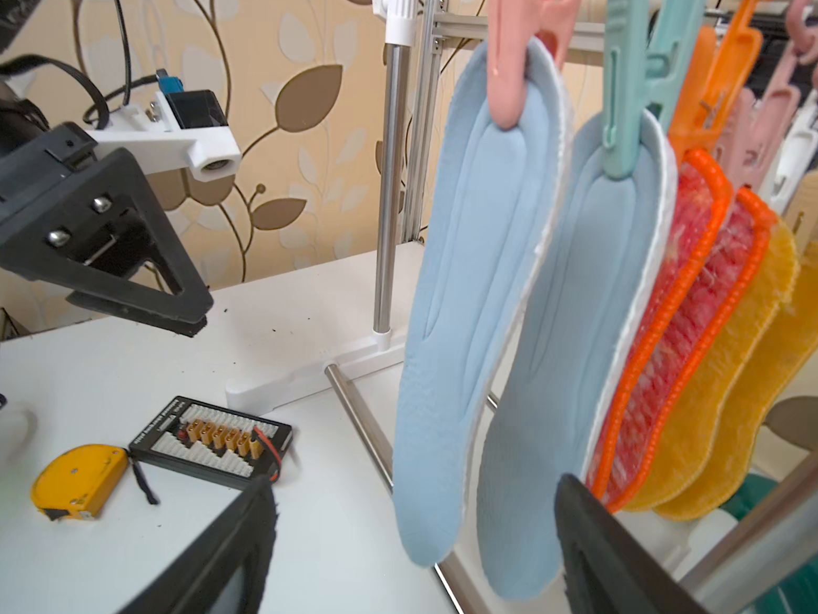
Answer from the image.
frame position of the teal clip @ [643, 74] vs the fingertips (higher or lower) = higher
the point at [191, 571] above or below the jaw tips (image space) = below
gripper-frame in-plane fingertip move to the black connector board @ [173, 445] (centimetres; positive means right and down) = [-25, 20]
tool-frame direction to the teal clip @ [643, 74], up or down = up
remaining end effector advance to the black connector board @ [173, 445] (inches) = 8
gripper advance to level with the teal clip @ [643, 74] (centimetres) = 7
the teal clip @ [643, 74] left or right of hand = right
